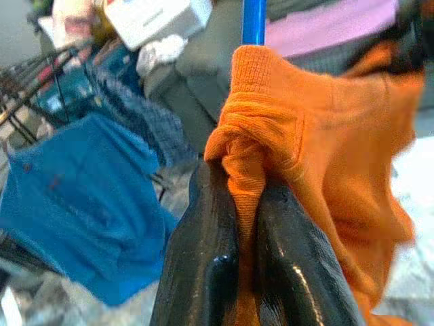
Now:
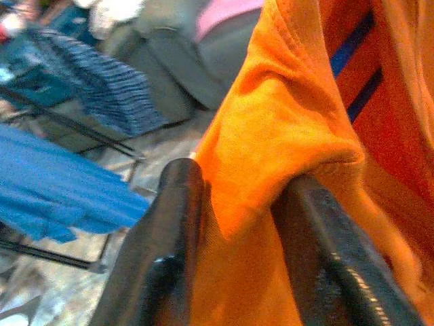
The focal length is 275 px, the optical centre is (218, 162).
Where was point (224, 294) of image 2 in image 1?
out of view
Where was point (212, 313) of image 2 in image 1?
out of view
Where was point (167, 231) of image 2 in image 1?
on the gripper
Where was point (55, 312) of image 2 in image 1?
out of view
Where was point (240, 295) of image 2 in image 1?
out of view
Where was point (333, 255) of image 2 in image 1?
on the gripper
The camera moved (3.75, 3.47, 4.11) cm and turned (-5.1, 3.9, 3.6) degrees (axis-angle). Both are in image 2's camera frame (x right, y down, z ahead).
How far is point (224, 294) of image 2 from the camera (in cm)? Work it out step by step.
Match in image 1: out of view, so can't triangulate
Estimated depth ≈ 8.9 cm
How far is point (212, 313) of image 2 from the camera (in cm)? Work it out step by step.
Match in image 1: out of view, so can't triangulate
Estimated depth ≈ 8.9 cm
